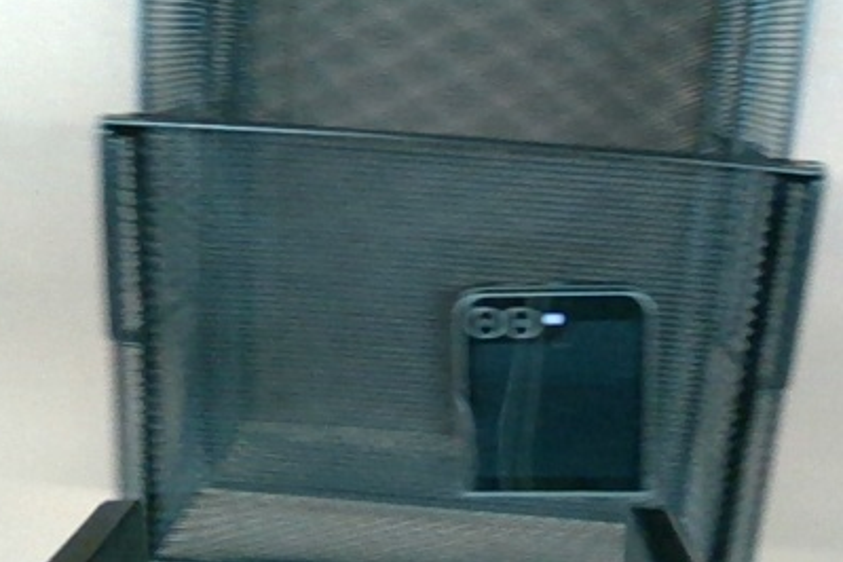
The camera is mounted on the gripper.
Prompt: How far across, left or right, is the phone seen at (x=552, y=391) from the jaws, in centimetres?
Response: Right by 5.2 cm

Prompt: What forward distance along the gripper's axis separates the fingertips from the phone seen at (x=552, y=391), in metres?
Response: 0.141 m

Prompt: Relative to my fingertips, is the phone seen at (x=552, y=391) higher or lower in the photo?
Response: Higher

